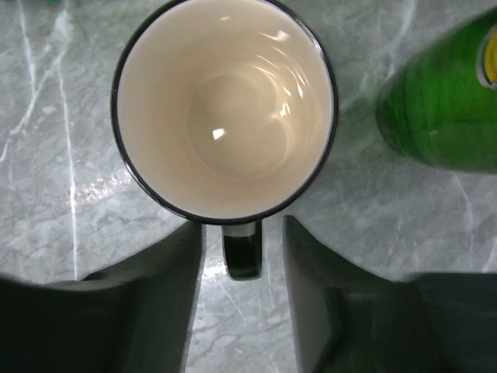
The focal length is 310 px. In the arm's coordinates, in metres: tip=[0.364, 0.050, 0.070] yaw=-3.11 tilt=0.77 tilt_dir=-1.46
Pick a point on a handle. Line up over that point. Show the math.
Handle: at (242, 240)
Going straight down, the gripper lands at: (243, 222)
Error right in the picture ≈ 0.002 m
Error up in the picture ≈ -0.004 m
Picture right, in the arm's axes = (cos(yaw), sin(yaw)) = (cos(-3.11), sin(-3.11)) = (-1.000, -0.032)
Picture up, in the arm's axes = (-sin(yaw), cos(yaw)) = (0.032, -1.000)
Move = error right × picture right + error up × picture up = 0.002 × (-1.000, -0.032) + (-0.004) × (0.032, -1.000) = (-0.002, 0.004) m
Goal = tip + move = (0.364, 0.050) + (-0.002, 0.004) = (0.362, 0.054) m
Length of the move = √((-0.002)² + 0.004²) = 0.004 m
Lined up before moving (within 0.02 m)? 0.004 < 0.02, so yes
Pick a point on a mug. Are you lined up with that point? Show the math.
Mug: at (225, 97)
Going straight down, the gripper lands at: (243, 222)
Error right in the picture ≈ -0.019 m
Error up in the picture ≈ 0.070 m
Picture right, in the arm's axes = (cos(yaw), sin(yaw)) = (cos(-3.11), sin(-3.11)) = (-1.000, -0.032)
Picture up, in the arm's axes = (-sin(yaw), cos(yaw)) = (0.032, -1.000)
Move = error right × picture right + error up × picture up = -0.019 × (-1.000, -0.032) + 0.070 × (0.032, -1.000) = (0.021, -0.069) m
Goal = tip + move = (0.364, 0.050) + (0.021, -0.069) = (0.385, -0.019) m
Length of the move = √(0.021² + (-0.069)²) = 0.072 m
Lined up (within 0.02 m)? 0.072 ≥ 0.02, so no
